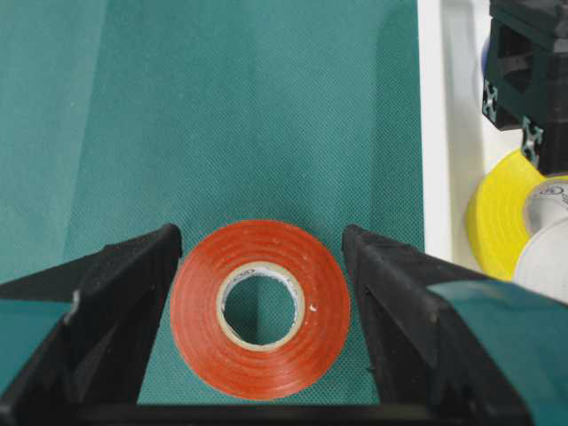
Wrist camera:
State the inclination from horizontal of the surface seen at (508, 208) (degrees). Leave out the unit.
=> 3
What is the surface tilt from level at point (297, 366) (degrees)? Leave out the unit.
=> 3
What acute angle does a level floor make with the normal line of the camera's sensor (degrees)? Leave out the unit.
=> 72
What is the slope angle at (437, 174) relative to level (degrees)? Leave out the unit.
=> 17
